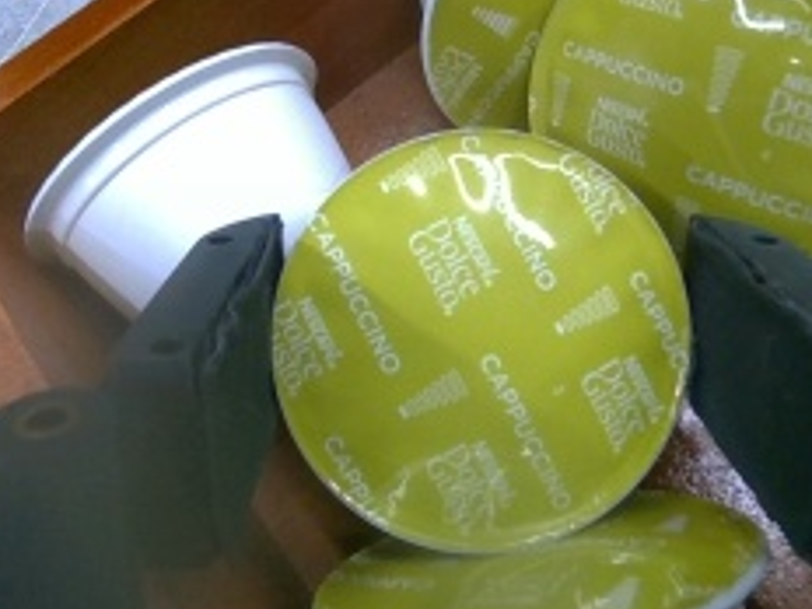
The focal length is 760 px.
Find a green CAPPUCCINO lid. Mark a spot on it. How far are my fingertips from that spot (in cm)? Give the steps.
Where the fingertips would meet: pixel (475, 271), depth ≈ 11.2 cm
Green CAPPUCCINO lid: pixel (481, 313), depth ≈ 9.4 cm
Forward = object depth - fingertip depth = 9.4 - 11.2 = -1.8 cm
Right of the fingertips ≈ -0.1 cm
Down from the fingertips ≈ 0.4 cm
Distance = √(forward² + right² + down²) = √((-1.8)² + (-0.1)² + 0.4²) = 1.8 cm
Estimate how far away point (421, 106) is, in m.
0.155
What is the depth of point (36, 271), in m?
0.116
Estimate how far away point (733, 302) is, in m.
0.081
